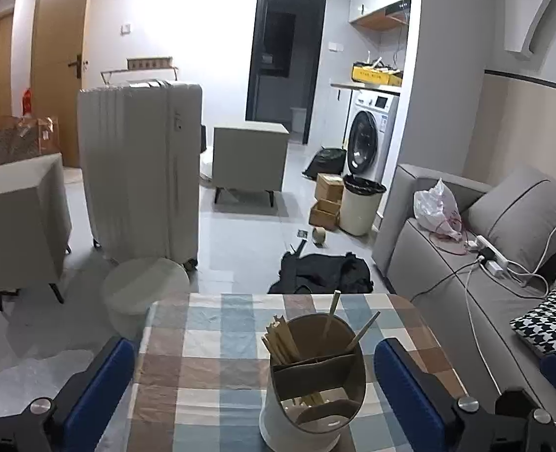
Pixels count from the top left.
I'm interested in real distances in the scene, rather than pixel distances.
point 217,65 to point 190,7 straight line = 65.0 centimetres.
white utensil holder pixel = 302,426
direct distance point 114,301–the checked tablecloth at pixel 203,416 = 53.0 centimetres.
